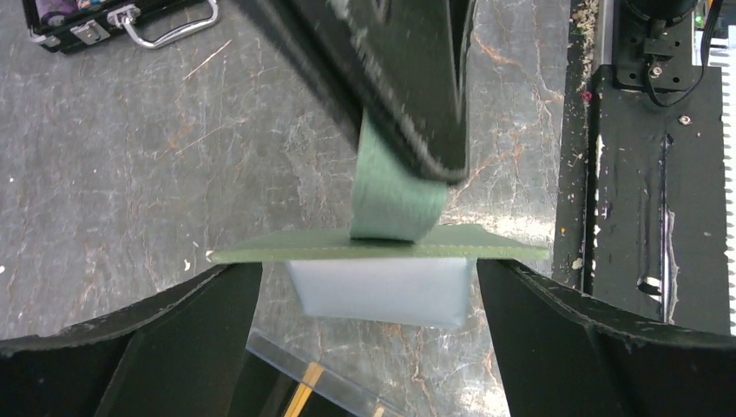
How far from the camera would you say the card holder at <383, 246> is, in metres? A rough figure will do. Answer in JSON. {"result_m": 0.11}
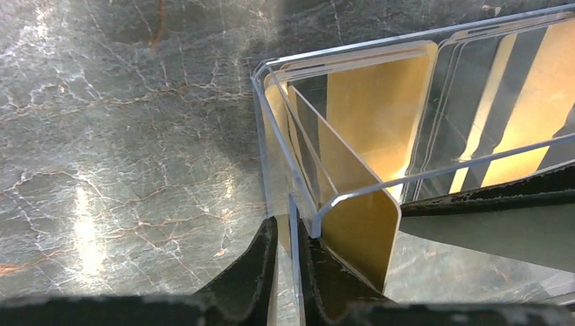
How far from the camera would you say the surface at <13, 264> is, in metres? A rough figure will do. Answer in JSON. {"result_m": 0.15}
